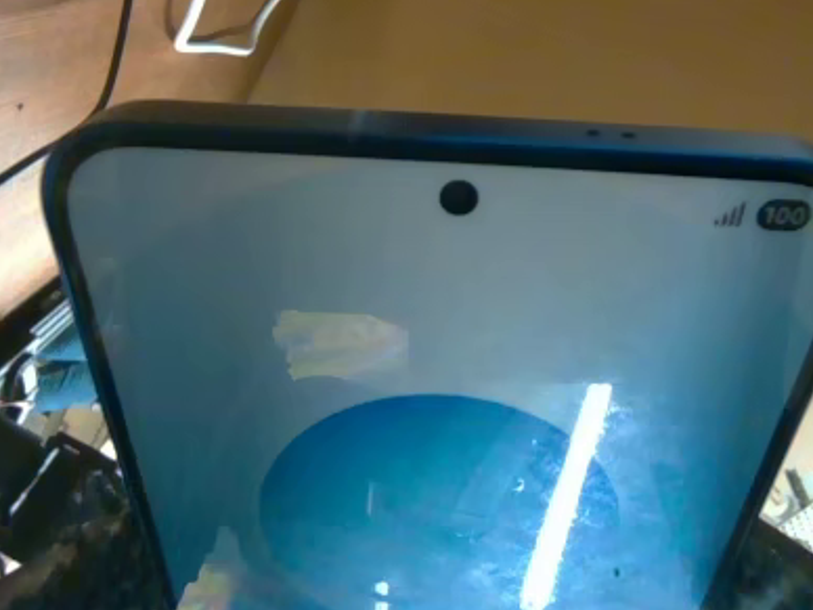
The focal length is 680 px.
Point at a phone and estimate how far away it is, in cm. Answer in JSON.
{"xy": [459, 330], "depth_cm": 7.2}
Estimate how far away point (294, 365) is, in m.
0.075
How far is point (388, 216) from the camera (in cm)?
6.6
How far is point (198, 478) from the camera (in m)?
0.083
